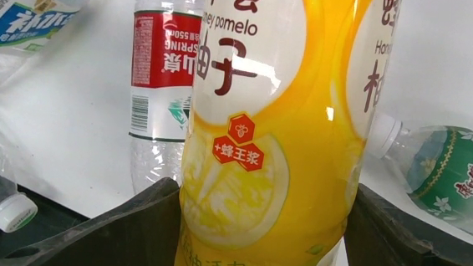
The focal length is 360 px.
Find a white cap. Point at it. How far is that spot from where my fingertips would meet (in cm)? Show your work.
Where the fingertips would meet: pixel (262, 187), depth ≈ 14.9 cm
White cap: pixel (16, 211), depth ≈ 32.1 cm
Ahead = object depth - fingertip depth = 32.1 - 14.9 = 17.2 cm
Right of the fingertips ≈ -22.4 cm
Down from the fingertips ≈ 4.3 cm
Distance = sqrt(ahead^2 + right^2 + down^2) = sqrt(17.2^2 + (-22.4)^2 + 4.3^2) = 28.6 cm
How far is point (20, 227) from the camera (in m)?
0.339
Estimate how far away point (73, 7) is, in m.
0.303
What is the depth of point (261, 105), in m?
0.091
